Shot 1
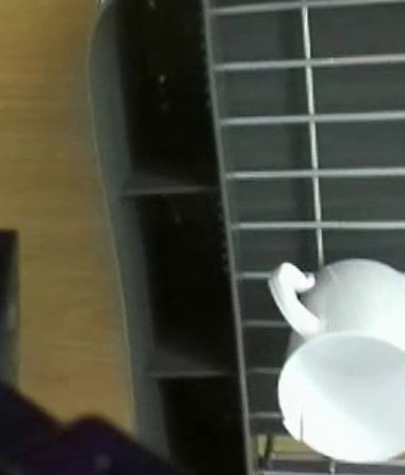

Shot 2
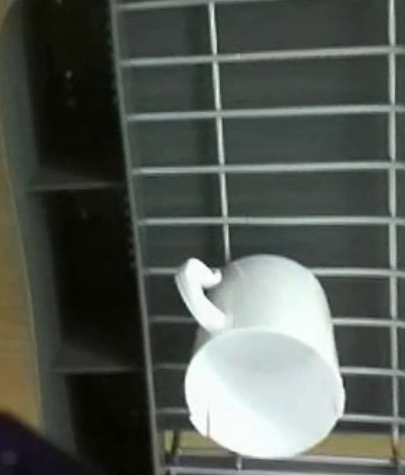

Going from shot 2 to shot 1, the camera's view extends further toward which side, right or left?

Left

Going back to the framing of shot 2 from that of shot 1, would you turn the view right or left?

Right

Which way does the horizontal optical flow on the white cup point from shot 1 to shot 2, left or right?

Left

